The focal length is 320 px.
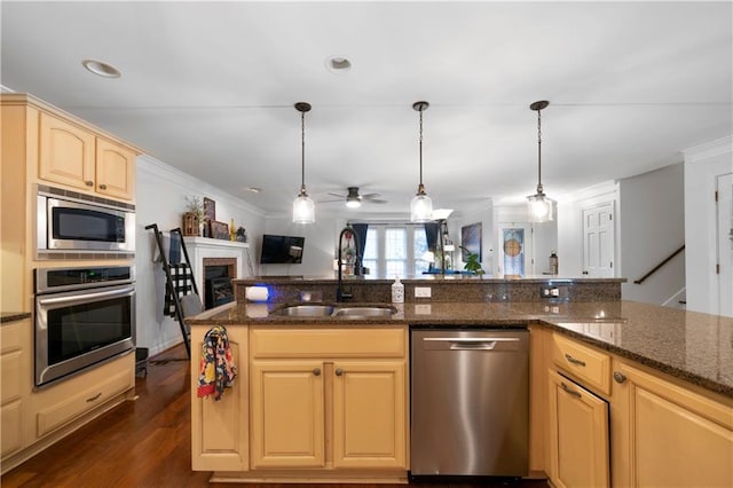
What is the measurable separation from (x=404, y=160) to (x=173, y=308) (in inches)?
135

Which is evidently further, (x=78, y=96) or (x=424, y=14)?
(x=78, y=96)

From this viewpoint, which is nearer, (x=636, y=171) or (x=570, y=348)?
(x=570, y=348)

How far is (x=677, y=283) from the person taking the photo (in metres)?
4.50

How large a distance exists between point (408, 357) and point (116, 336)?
2.29 meters

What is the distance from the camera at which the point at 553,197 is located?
20.1 ft

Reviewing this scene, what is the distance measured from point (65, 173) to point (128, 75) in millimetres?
793

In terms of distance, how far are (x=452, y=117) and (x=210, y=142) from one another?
2.24 m

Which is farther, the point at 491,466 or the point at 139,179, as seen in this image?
the point at 139,179

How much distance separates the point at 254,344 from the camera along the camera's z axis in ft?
5.57

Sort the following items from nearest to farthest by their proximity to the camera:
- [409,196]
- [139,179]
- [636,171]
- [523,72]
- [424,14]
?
1. [424,14]
2. [523,72]
3. [139,179]
4. [636,171]
5. [409,196]

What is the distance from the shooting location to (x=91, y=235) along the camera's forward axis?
2.23 metres

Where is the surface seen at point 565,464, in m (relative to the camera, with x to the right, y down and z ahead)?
(0.93, 1.03, 1.50)

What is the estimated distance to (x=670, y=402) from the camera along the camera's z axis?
1021 millimetres

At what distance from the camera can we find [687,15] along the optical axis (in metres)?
1.46

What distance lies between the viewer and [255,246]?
750 cm

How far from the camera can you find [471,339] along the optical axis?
1664 millimetres

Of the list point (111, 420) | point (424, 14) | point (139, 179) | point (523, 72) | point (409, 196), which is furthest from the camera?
point (409, 196)

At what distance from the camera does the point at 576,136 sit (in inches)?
117

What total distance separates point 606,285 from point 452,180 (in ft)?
9.16

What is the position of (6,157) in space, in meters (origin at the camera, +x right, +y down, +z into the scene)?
(-2.08, -0.50, 1.85)

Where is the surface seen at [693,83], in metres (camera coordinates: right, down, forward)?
(2.10, -1.03, 2.06)

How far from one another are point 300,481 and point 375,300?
113 cm
